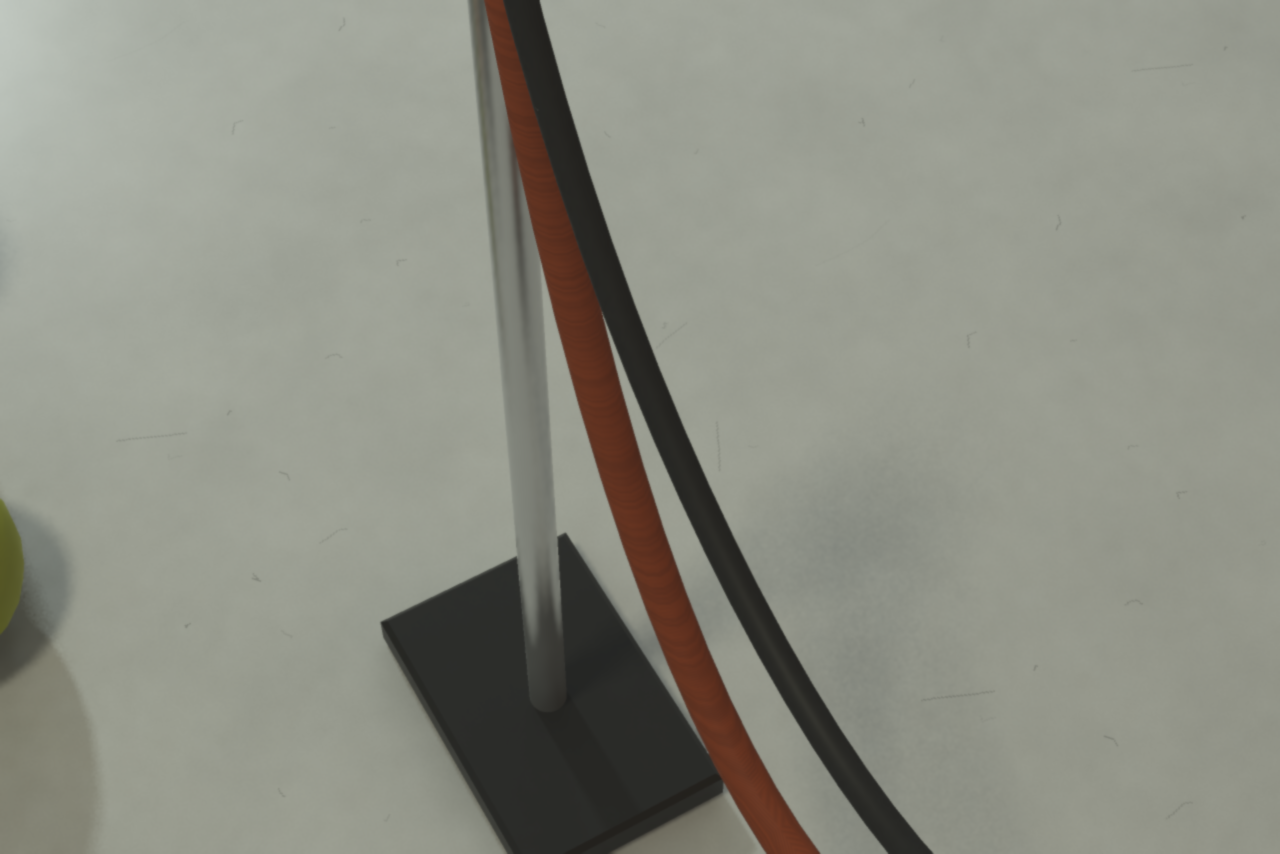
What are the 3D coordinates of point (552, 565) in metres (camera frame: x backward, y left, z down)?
(-0.675, 0.026, 0.041)

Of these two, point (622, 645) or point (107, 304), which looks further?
point (107, 304)

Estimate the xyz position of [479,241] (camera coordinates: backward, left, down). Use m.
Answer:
(-0.878, 0.062, -0.071)

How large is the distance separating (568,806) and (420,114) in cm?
31.3

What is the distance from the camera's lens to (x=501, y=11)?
0.472 metres

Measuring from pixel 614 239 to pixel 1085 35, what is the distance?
21.9 centimetres

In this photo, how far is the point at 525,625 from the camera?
0.707 m

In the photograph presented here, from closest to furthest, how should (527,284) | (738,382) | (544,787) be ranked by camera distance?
1. (527,284)
2. (544,787)
3. (738,382)

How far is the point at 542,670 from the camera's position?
0.725 m

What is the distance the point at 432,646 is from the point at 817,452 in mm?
160

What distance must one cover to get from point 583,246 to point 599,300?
0.013 metres

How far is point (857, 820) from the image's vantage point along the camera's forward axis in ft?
2.442

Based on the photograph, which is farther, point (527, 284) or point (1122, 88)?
point (1122, 88)

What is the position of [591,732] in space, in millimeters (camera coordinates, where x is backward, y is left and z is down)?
(-746, 16, 99)

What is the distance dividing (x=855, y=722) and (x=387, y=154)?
0.301 metres

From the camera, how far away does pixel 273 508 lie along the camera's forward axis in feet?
2.661

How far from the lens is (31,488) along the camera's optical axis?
81.6 cm

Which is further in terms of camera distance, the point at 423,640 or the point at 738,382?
the point at 738,382

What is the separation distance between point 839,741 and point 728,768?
0.080m

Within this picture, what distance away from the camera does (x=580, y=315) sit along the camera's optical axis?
0.524m

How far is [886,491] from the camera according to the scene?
81.5cm

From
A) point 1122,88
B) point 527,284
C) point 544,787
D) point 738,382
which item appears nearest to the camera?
point 527,284

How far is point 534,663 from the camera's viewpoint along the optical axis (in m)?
0.723
